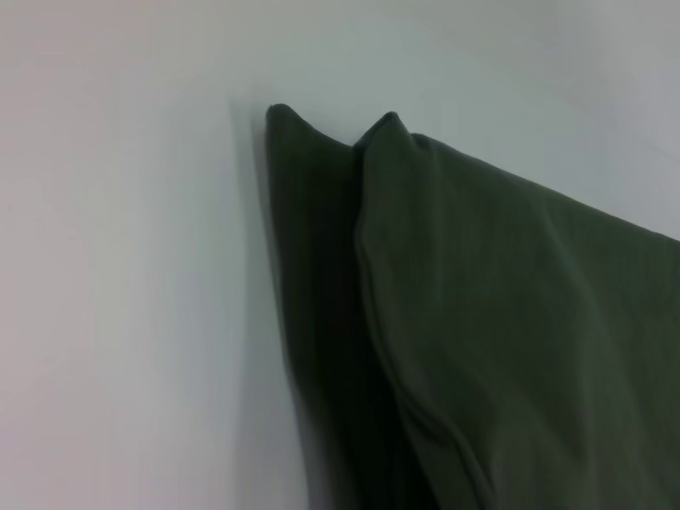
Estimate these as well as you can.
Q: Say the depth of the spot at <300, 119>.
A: 0.268 meters.
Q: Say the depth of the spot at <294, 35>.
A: 0.302 meters.
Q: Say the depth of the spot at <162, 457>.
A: 0.177 meters.
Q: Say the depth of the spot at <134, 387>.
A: 0.181 meters.
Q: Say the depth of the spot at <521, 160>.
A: 0.378 meters.
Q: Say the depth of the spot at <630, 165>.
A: 0.468 meters.
